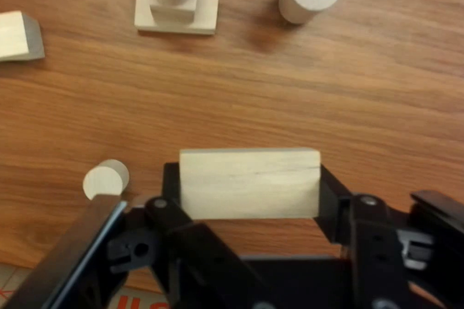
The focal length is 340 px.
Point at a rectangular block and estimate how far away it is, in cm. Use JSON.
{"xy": [250, 183], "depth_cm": 14.7}
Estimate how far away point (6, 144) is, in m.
0.282
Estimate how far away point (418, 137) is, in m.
0.272
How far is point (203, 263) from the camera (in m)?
0.085
